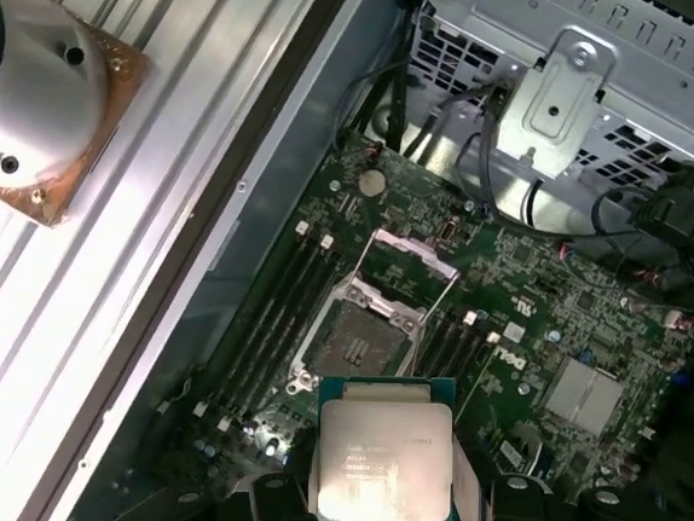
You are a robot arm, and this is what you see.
**Question:** Pixel column 243, row 128 — depth? No need to be exact.
**Answer:** 209 mm.

**Question:** What's farther from the viewpoint: pixel column 342, row 85 or pixel column 36, row 307?
**Answer:** Pixel column 36, row 307.

**Question:** Give me the range from the camera to pixel column 180, row 267. No need to be exact.
**Answer:** 208 mm.

**Question:** please estimate depth for pixel column 460, row 190
No need to be exact.
**Answer:** 353 mm.

**Question:** what is distance of pixel column 68, row 143 to the camera
No need to be exact.
**Answer:** 361 mm.

